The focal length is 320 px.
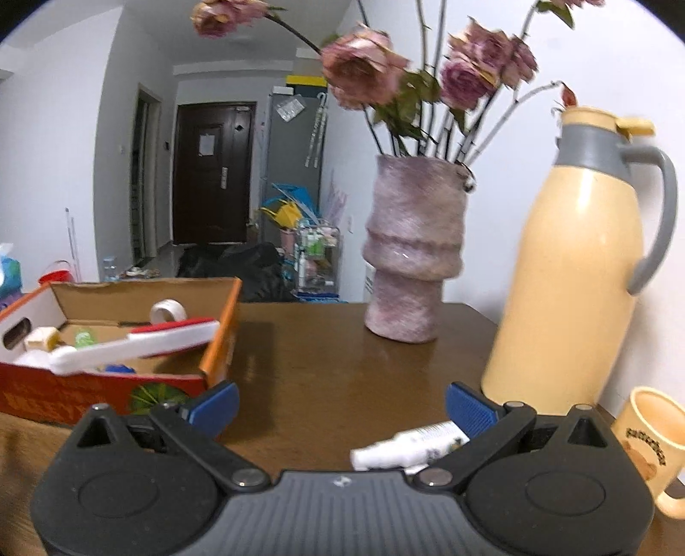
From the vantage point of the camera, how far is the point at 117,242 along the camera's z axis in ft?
8.077

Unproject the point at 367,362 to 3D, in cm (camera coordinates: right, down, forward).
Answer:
(2.8, 6.2, 36.8)

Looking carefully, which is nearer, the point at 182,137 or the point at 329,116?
the point at 329,116

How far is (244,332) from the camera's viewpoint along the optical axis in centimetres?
41.0

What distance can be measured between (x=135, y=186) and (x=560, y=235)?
3.889 m

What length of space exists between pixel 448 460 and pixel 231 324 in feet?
0.936

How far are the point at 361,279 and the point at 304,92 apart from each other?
2.090m

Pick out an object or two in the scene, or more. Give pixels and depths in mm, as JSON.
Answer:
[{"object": "white spray bottle", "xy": [407, 445], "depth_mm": 214}]

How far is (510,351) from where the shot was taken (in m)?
0.275

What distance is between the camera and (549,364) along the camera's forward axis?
0.237 m

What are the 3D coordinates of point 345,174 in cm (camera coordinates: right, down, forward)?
(1.1, -82.7, 183.6)

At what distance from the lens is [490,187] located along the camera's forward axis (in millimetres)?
603

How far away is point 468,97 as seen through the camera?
0.799 ft

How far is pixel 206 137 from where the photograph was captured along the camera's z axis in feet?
12.053

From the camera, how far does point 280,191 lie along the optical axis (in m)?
2.480

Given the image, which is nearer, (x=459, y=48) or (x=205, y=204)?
(x=459, y=48)

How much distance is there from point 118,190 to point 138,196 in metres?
0.708

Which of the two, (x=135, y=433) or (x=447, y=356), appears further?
(x=447, y=356)
